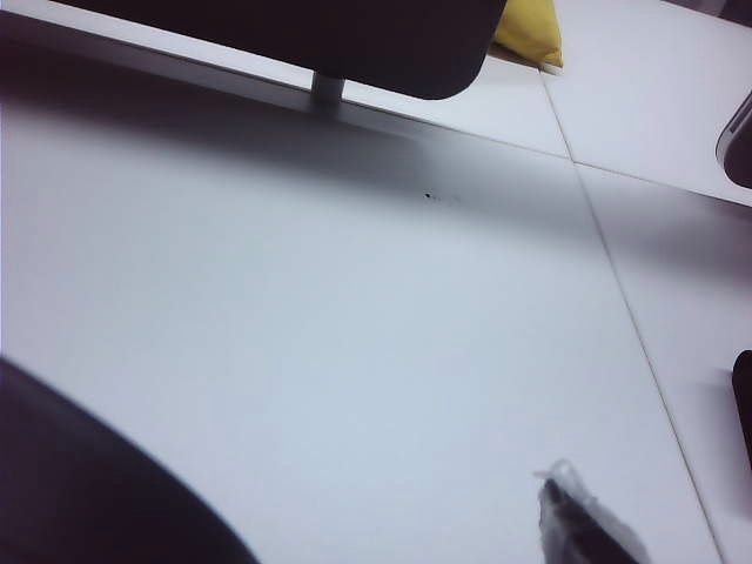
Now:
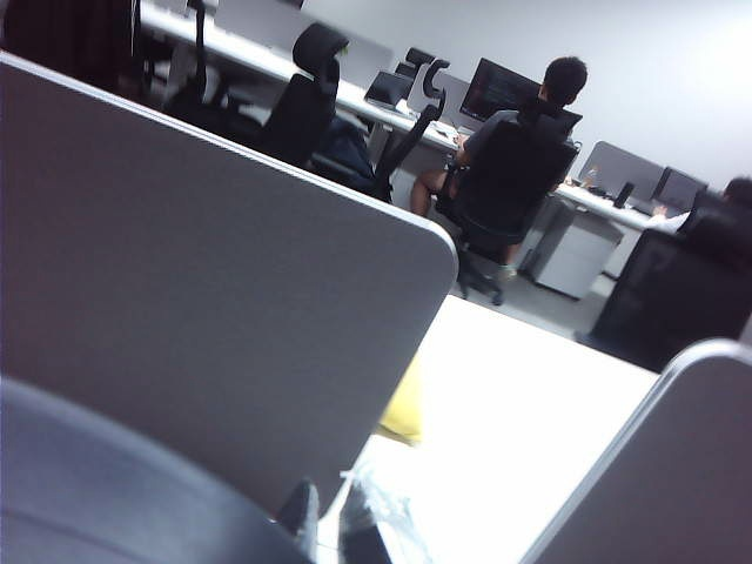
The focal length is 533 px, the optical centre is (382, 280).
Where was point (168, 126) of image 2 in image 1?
out of view
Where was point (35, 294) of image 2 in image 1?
out of view
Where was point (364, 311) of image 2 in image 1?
out of view
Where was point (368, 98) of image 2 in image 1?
out of view
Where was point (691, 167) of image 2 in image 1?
out of view
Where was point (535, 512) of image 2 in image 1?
[702, 135]
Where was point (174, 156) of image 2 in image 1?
out of view
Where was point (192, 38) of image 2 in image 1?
out of view
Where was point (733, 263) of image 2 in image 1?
out of view
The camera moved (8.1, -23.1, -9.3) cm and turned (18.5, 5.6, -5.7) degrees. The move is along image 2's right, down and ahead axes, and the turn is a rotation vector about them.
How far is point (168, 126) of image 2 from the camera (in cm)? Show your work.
Match in image 1: out of view, so can't triangulate
Depth by eye ≈ 35.3 cm
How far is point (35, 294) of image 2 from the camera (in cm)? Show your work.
Match in image 1: out of view, so can't triangulate
Depth by eye ≈ 40.5 cm
